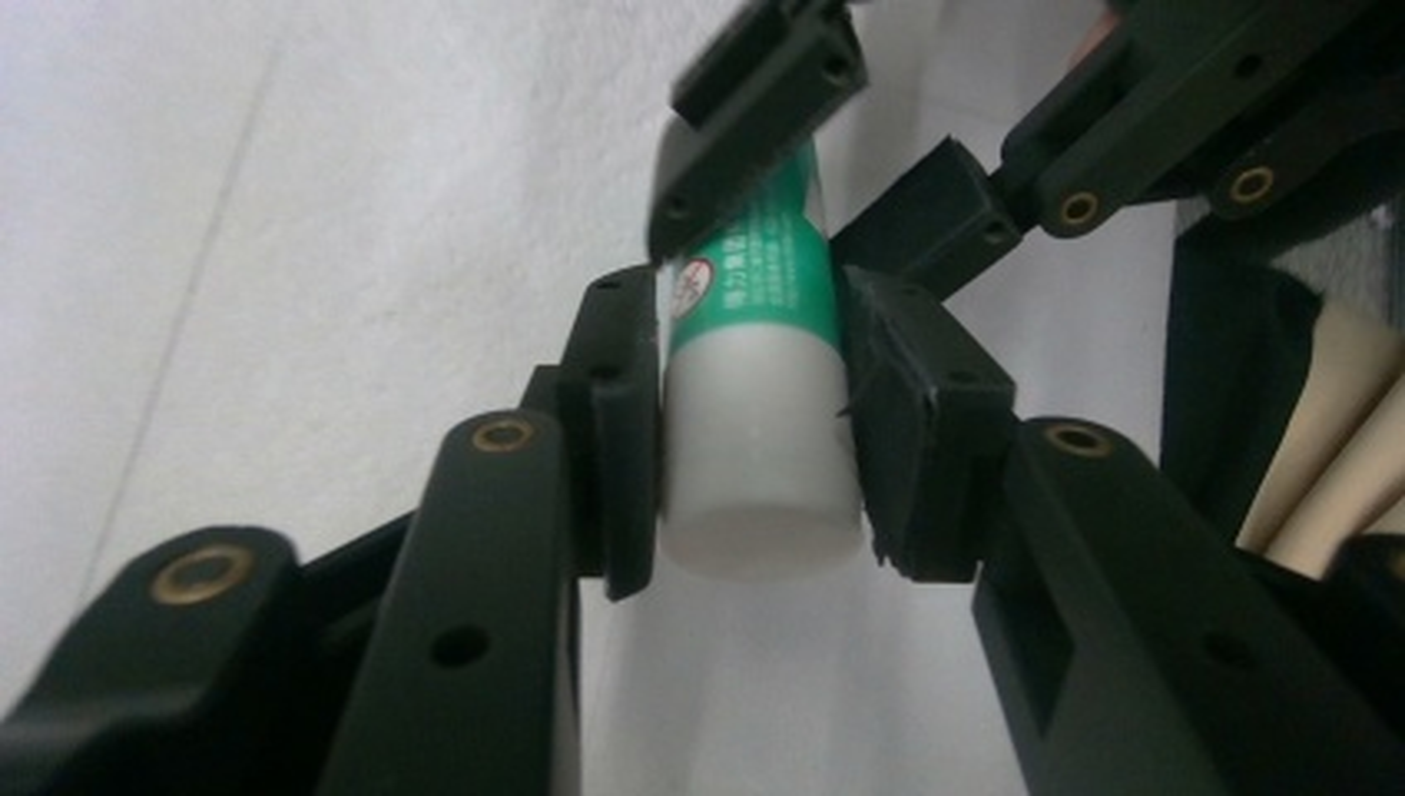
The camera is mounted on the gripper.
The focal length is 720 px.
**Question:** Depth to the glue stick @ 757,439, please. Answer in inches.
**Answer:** about 3 inches

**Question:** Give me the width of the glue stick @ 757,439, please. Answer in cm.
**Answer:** about 2 centimeters

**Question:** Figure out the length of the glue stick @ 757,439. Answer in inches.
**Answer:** about 2 inches

